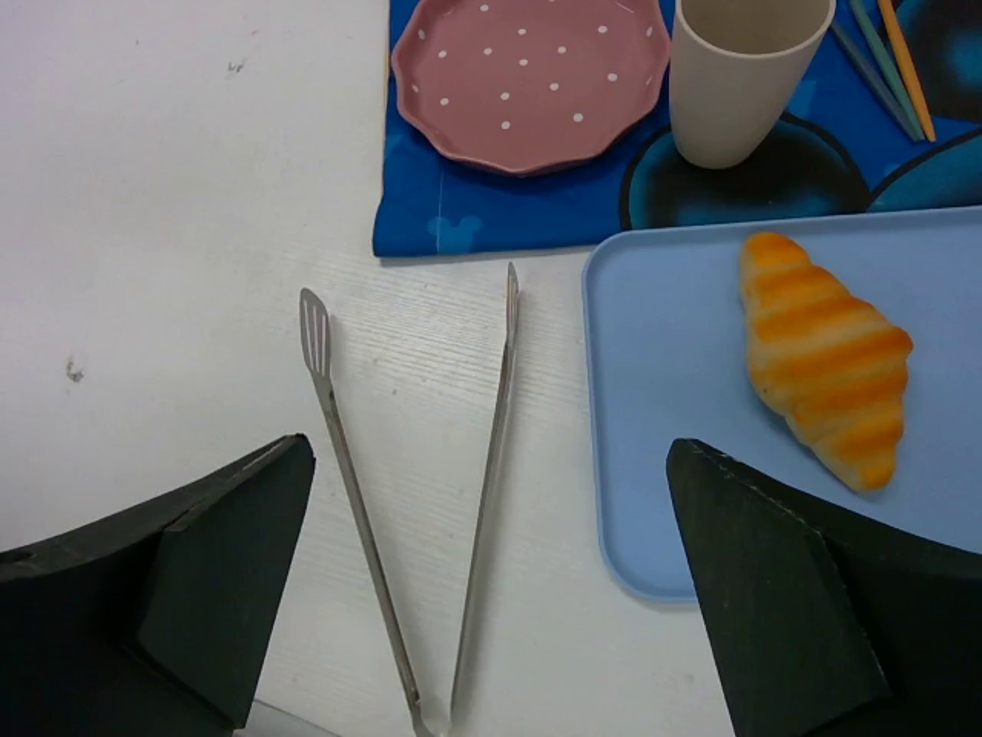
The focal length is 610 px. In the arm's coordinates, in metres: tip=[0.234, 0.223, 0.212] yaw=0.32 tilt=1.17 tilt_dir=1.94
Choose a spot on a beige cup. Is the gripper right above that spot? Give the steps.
Beige cup: at (738, 80)
Where the gripper would land: (542, 512)
Offset right in the picture ≈ 0.115 m
Offset up in the picture ≈ 0.210 m
Picture right, in the arm's axes = (cos(yaw), sin(yaw)) = (cos(0.32), sin(0.32)) = (0.949, 0.315)
Picture up, in the arm's axes = (-sin(yaw), cos(yaw)) = (-0.315, 0.949)
Move = offset right × picture right + offset up × picture up = 0.115 × (0.949, 0.315) + 0.210 × (-0.315, 0.949) = (0.043, 0.236) m
Target = tip + move = (0.234, 0.223) + (0.043, 0.236) = (0.277, 0.459) m
Distance to move = √(0.043² + 0.236²) = 0.240 m
Lined up (within 0.02 m)? 0.240 ≥ 0.02, so no
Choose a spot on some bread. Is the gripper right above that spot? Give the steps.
Bread: at (826, 360)
Where the gripper would land: (542, 512)
Offset right in the picture ≈ 0.149 m
Offset up in the picture ≈ 0.070 m
Picture right, in the arm's axes = (cos(yaw), sin(yaw)) = (cos(0.32), sin(0.32)) = (0.949, 0.315)
Picture up, in the arm's axes = (-sin(yaw), cos(yaw)) = (-0.315, 0.949)
Move = offset right × picture right + offset up × picture up = 0.149 × (0.949, 0.315) + 0.070 × (-0.315, 0.949) = (0.119, 0.113) m
Target = tip + move = (0.234, 0.223) + (0.119, 0.113) = (0.353, 0.336) m
Distance to move = √(0.119² + 0.113²) = 0.164 m
Lined up (within 0.02 m)? 0.164 ≥ 0.02, so no
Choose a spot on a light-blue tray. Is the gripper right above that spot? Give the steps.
Light-blue tray: at (666, 341)
Where the gripper would land: (542, 512)
Offset right in the picture ≈ 0.078 m
Offset up in the picture ≈ 0.098 m
Picture right, in the arm's axes = (cos(yaw), sin(yaw)) = (cos(0.32), sin(0.32)) = (0.949, 0.315)
Picture up, in the arm's axes = (-sin(yaw), cos(yaw)) = (-0.315, 0.949)
Move = offset right × picture right + offset up × picture up = 0.078 × (0.949, 0.315) + 0.098 × (-0.315, 0.949) = (0.043, 0.118) m
Target = tip + move = (0.234, 0.223) + (0.043, 0.118) = (0.277, 0.341) m
Distance to move = √(0.043² + 0.118²) = 0.126 m
Lined up (within 0.02 m)? 0.126 ≥ 0.02, so no
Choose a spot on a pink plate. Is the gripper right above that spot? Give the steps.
Pink plate: at (516, 85)
Where the gripper would land: (542, 512)
Offset right in the picture ≈ -0.008 m
Offset up in the picture ≈ 0.293 m
Picture right, in the arm's axes = (cos(yaw), sin(yaw)) = (cos(0.32), sin(0.32)) = (0.949, 0.315)
Picture up, in the arm's axes = (-sin(yaw), cos(yaw)) = (-0.315, 0.949)
Move = offset right × picture right + offset up × picture up = -0.008 × (0.949, 0.315) + 0.293 × (-0.315, 0.949) = (-0.100, 0.276) m
Target = tip + move = (0.234, 0.223) + (-0.100, 0.276) = (0.134, 0.499) m
Distance to move = √((-0.100)² + 0.276²) = 0.294 m
Lined up (within 0.02 m)? 0.294 ≥ 0.02, so no
